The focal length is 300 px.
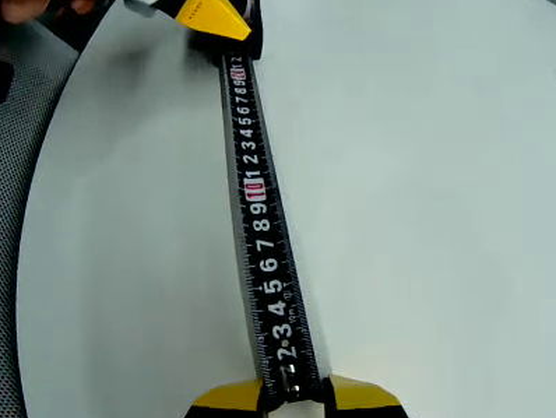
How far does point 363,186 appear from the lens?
0.524ft

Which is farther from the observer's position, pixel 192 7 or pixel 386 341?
pixel 192 7

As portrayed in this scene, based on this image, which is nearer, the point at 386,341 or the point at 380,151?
the point at 386,341

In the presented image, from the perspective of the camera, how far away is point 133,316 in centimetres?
13.6

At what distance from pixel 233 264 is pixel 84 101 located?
218mm

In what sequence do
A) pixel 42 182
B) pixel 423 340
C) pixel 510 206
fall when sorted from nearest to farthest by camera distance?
1. pixel 423 340
2. pixel 510 206
3. pixel 42 182

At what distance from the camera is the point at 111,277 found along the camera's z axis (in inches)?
5.74

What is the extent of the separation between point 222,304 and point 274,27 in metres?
0.24

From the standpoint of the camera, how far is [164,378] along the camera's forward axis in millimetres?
121

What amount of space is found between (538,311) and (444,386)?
0.266 feet

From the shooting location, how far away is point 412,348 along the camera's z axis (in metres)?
0.12

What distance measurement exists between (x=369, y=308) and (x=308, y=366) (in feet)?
0.14

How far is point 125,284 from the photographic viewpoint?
0.471 feet

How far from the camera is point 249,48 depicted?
0.20m

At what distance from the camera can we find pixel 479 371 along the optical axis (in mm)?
111

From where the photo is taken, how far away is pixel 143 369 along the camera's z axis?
12.3 cm

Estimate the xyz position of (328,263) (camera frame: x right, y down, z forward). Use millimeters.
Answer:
(25, 27, 142)

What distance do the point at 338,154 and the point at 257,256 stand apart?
0.265ft

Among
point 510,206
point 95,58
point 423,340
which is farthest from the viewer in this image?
point 95,58

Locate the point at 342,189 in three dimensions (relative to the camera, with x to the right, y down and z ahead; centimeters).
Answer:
(3.5, -1.1, 16.0)

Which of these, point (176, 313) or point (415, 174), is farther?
point (415, 174)

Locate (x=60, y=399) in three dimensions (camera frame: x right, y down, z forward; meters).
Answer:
(-0.133, 0.108, 0.114)

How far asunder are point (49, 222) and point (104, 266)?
0.07 meters
